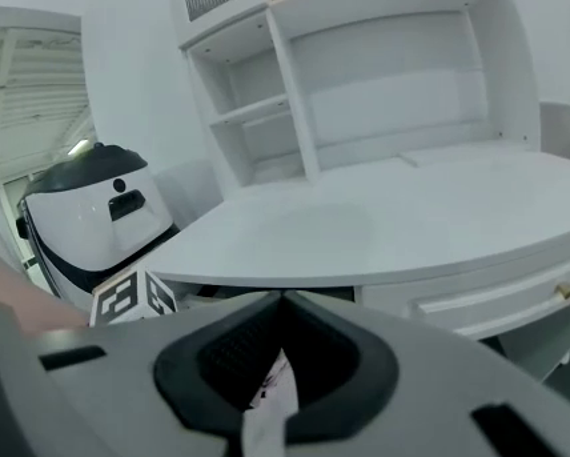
(1) When you look at this picture and think about how far things are from the camera, which would you say is nearer, point x=442, y=59 or point x=216, y=192?
Solution: Going with point x=442, y=59.
(2) What distance is point x=257, y=208 from the camera at?
Solution: Roughly 0.469 m.
(3) Quick one: depth of point x=450, y=224?
Solution: Somewhere near 0.221 m.
(4) Find the depth of point x=164, y=233.
Solution: 0.784 m.
(5) Estimate the camera's range to point x=115, y=60.
Solution: About 0.678 m.
(6) Camera-to-point x=260, y=68 range?
Solution: Somewhere near 0.584 m.
